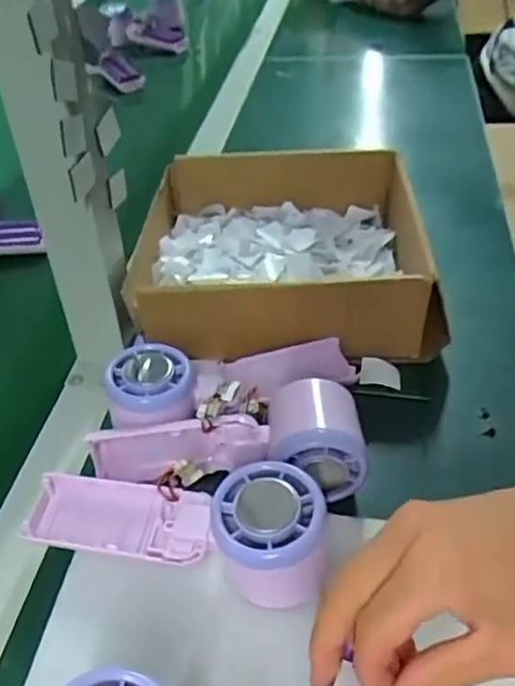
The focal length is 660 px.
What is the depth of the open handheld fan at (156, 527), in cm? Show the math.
Edges: (44, 475), (325, 556)
Actual size ≈ 15.5 cm
Size in pixels = sqrt((325 - 44)^2 + (556 - 475)^2) = 292 px
Depth = focal length * actual size / size in pixels = 660 * 15.5 / 292 = 35.0 cm
